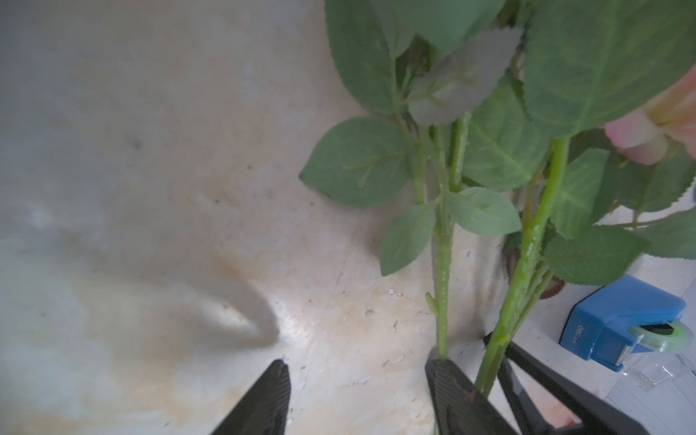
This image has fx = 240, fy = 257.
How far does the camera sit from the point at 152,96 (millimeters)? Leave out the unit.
60
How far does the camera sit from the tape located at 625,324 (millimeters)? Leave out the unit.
227
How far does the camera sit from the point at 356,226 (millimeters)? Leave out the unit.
98
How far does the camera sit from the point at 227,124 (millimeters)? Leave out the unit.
68
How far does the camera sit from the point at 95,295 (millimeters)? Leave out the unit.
69
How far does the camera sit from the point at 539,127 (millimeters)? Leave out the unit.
75
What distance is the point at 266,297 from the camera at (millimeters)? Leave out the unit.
92
